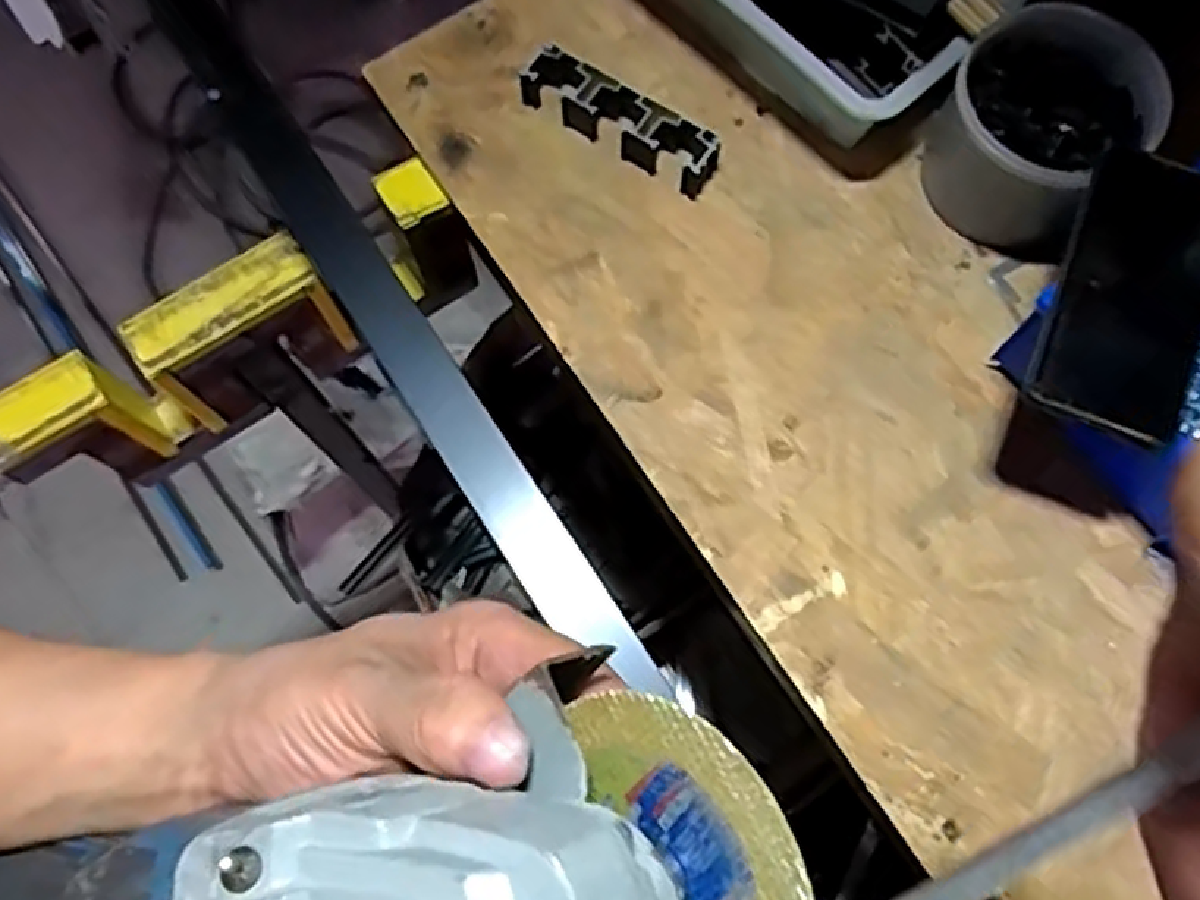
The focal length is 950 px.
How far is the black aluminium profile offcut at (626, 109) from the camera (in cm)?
61.4
